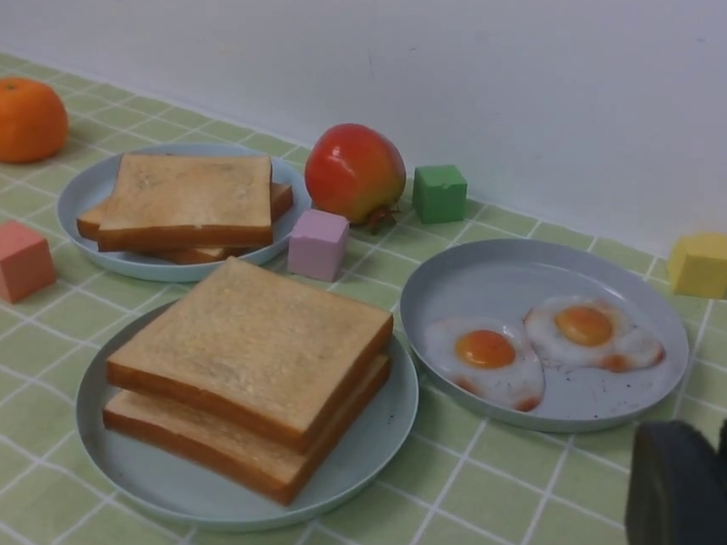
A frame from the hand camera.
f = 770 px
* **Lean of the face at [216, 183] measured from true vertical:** 89 deg
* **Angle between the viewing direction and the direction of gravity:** 55 deg
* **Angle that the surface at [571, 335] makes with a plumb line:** 81 deg
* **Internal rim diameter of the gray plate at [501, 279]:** 17.3 cm
